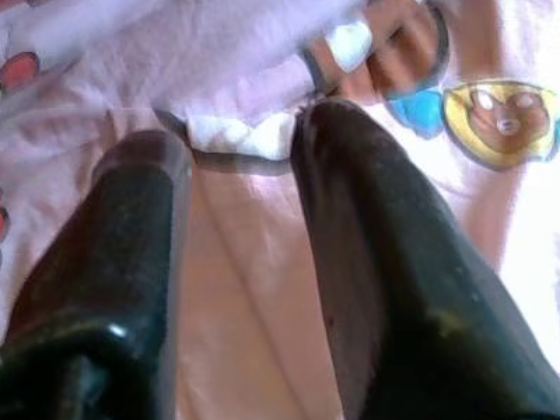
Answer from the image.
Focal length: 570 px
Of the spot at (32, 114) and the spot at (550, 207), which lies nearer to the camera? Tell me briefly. Should be the spot at (550, 207).
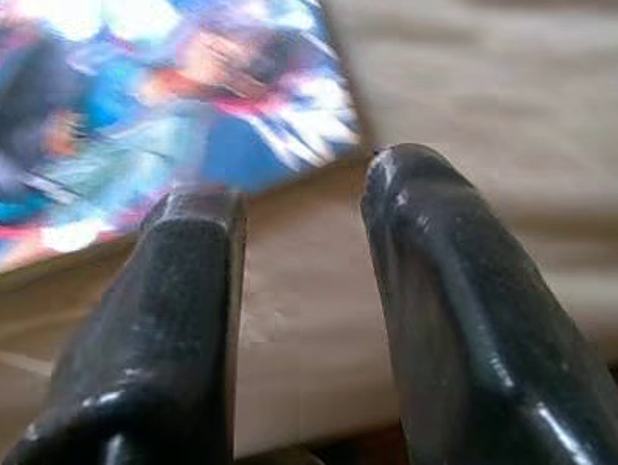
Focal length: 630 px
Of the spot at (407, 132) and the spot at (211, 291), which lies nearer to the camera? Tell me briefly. Should be the spot at (211, 291).
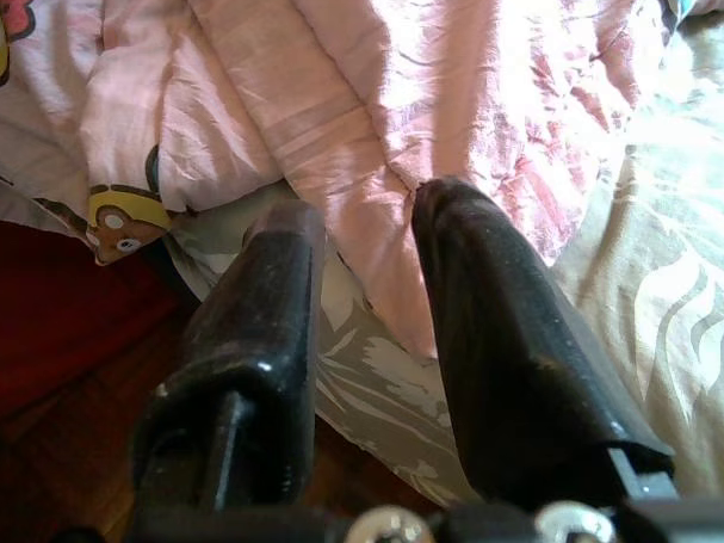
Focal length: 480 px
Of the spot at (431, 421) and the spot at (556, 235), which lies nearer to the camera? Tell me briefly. Should be the spot at (556, 235).
